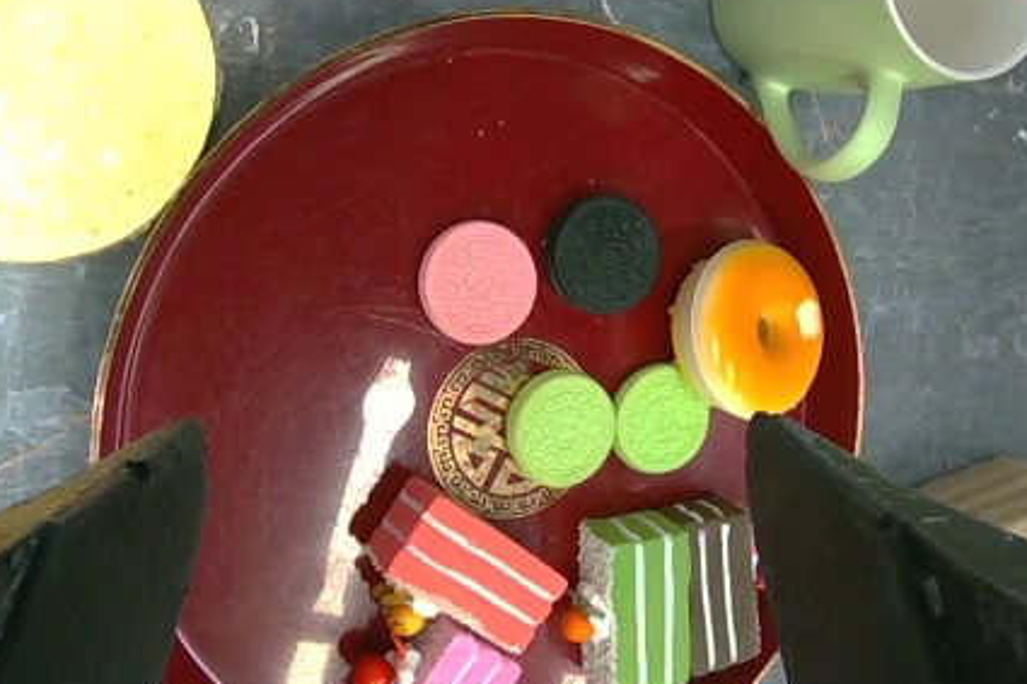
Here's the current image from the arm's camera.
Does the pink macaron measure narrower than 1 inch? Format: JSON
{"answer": false}
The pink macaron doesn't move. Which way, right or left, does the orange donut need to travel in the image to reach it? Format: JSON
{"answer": "left"}
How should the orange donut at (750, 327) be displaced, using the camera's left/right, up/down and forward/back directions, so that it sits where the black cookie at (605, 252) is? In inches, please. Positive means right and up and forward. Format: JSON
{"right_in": -2.2, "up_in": 1.1, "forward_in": -0.2}
